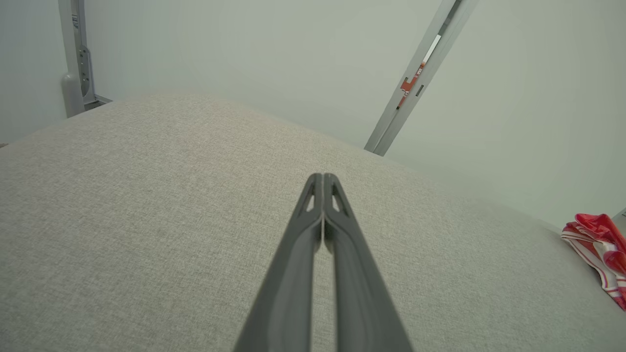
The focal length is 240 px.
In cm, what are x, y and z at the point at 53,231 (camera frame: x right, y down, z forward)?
(-20.4, 5.1, 17.4)

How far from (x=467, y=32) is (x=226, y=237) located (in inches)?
29.78

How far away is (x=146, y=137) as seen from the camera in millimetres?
298

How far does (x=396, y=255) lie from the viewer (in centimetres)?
27.2

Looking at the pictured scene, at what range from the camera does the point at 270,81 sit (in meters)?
0.74

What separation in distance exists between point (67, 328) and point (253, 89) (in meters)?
0.71

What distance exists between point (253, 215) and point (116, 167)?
0.15 metres

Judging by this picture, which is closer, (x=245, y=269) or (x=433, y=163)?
(x=245, y=269)

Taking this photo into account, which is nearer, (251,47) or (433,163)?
(251,47)

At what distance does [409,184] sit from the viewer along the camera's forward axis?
0.43 meters

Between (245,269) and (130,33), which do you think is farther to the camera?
(130,33)

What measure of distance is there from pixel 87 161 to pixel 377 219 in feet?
1.10

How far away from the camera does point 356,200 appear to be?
328 millimetres

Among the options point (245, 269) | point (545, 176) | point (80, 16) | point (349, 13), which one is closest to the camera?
point (245, 269)

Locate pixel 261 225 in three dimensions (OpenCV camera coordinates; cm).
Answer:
(-5.4, 6.0, 24.5)

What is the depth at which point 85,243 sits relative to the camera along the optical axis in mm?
177

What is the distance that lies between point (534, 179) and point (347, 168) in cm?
83.2

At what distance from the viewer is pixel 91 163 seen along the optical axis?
0.782ft

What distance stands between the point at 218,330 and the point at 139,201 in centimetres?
13.9

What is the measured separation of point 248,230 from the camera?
0.770 feet

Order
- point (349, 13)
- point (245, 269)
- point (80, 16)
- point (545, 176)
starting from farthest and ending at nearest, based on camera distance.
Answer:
point (545, 176)
point (80, 16)
point (349, 13)
point (245, 269)

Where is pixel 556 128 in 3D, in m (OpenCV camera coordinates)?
(0.755, -0.120, 0.713)

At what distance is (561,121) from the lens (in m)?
0.70
